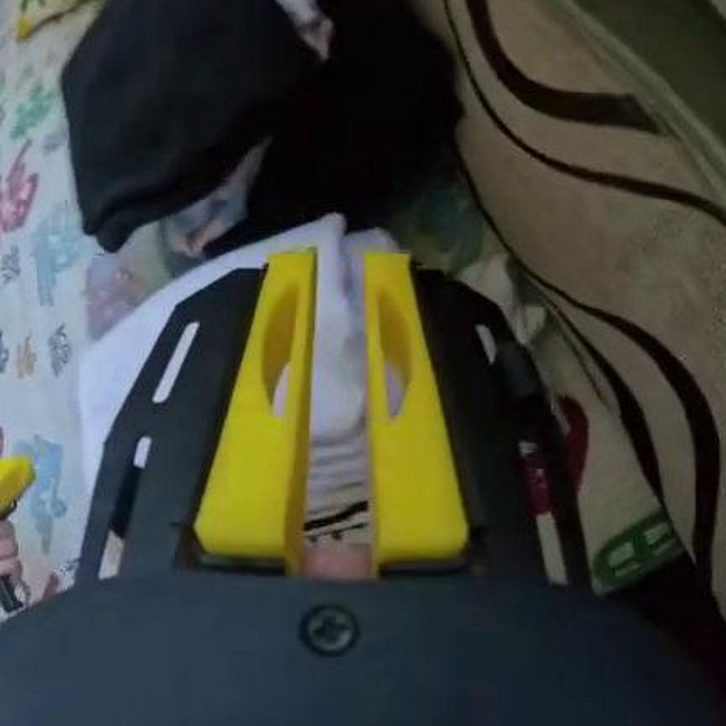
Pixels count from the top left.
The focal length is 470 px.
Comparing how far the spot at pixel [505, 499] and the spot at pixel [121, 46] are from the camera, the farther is the spot at pixel [121, 46].
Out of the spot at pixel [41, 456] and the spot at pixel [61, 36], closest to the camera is the spot at pixel [41, 456].
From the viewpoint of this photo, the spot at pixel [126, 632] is 4.8 cm away.
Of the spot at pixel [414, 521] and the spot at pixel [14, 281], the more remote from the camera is the spot at pixel [14, 281].
